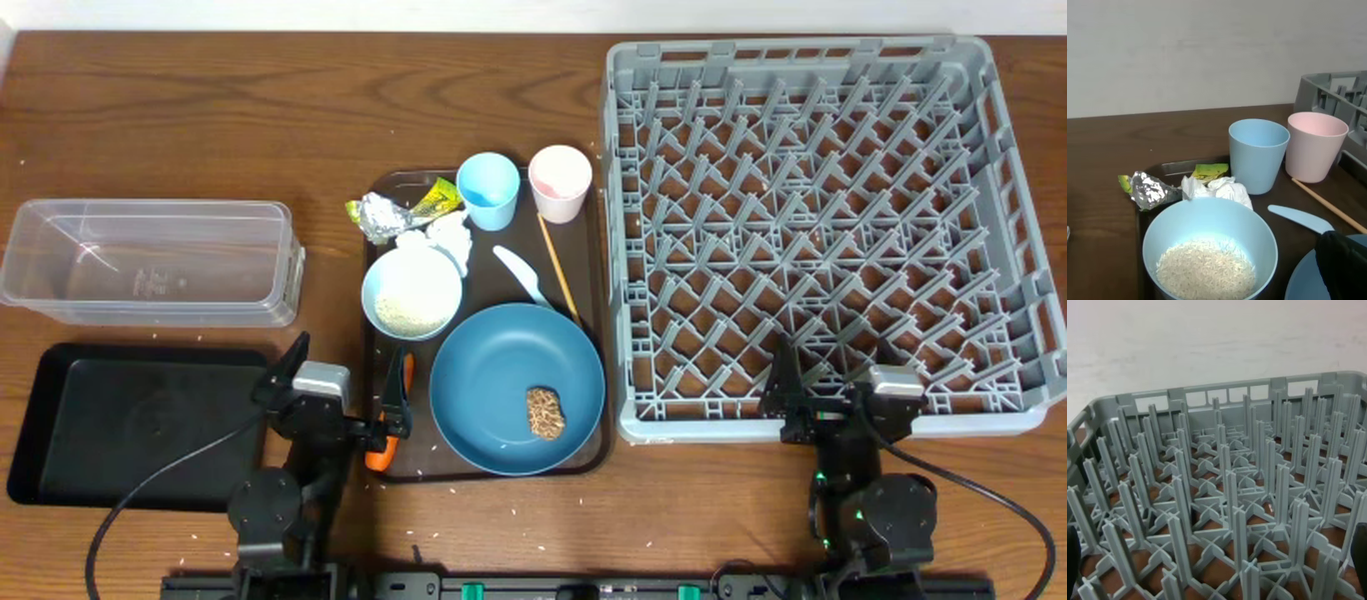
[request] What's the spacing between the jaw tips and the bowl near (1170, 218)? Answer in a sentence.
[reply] Measured from the fingertips, the bowl near (1170, 218) is 7.3 inches away.
